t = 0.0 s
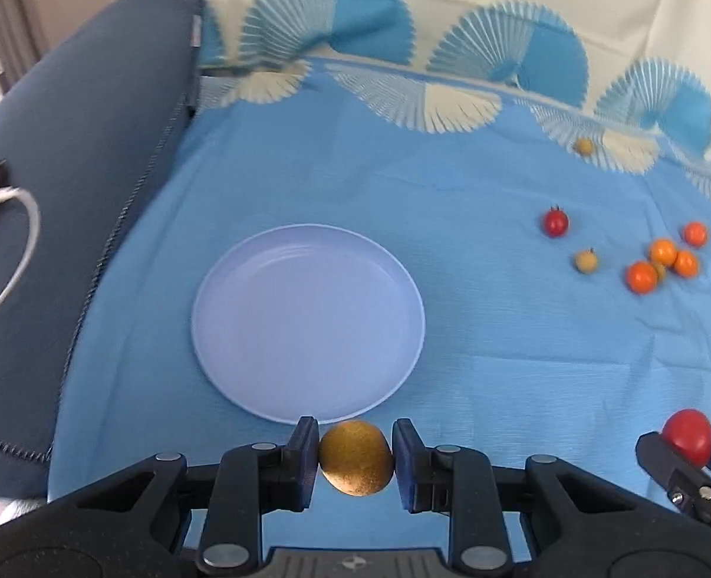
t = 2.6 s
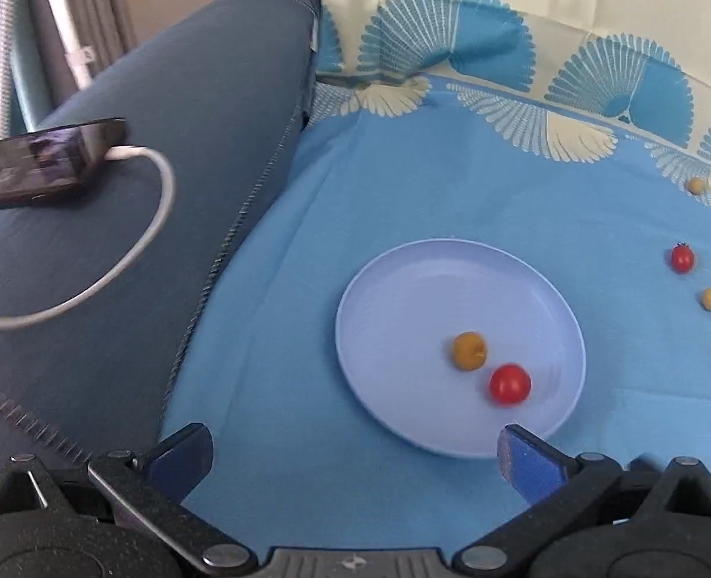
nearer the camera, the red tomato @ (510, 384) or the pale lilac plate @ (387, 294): The red tomato.
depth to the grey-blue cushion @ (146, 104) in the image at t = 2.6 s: 28.5 centimeters.
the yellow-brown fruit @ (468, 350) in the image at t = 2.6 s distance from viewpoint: 30.1 centimeters.
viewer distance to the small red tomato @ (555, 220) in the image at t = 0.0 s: 44.6 centimeters.
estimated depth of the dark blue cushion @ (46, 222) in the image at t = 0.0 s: 27.3 centimeters.
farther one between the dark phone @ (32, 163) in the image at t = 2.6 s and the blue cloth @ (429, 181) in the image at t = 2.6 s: The blue cloth.
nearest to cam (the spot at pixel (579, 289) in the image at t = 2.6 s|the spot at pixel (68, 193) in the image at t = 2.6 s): The spot at pixel (68, 193) in the image at t = 2.6 s.
